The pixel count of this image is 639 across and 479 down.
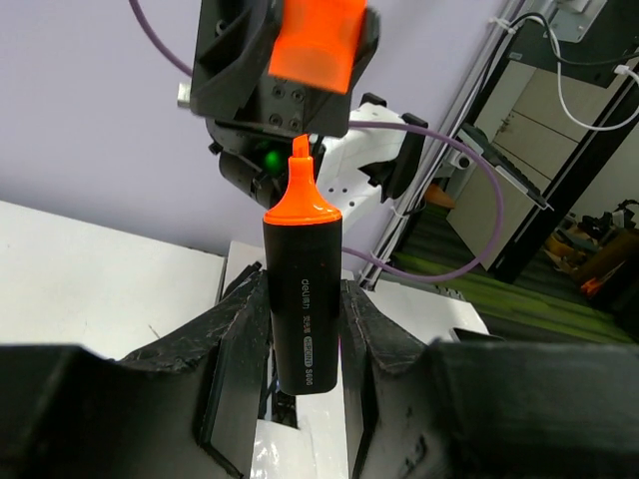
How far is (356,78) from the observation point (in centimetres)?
13.9

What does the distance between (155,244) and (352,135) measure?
0.48 meters

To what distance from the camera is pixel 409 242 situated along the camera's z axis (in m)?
3.16

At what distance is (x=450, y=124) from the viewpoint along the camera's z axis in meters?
0.68

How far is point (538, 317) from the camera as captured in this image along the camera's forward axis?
2.88 m

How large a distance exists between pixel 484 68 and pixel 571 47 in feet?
0.41

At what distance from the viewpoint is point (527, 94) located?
3.27 meters

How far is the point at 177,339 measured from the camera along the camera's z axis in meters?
0.08

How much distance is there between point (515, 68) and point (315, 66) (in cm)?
380.5

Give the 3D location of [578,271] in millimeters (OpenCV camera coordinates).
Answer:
(2470, 276, 3703)

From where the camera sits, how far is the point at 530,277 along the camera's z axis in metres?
3.50

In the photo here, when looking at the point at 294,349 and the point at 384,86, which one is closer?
the point at 294,349

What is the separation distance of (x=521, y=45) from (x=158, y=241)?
0.72 metres

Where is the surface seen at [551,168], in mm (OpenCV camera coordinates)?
(1766, -570, 2958)

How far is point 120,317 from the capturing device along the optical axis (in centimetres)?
55.8

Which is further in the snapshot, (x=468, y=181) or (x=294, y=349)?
(x=468, y=181)

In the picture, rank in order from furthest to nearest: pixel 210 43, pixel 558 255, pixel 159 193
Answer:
1. pixel 558 255
2. pixel 159 193
3. pixel 210 43
